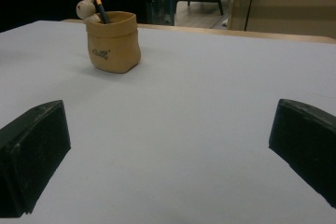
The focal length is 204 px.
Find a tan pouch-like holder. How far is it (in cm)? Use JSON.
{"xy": [112, 42], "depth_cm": 29.3}
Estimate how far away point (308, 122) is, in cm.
7.3
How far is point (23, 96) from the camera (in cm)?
29.4
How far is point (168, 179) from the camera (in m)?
0.17
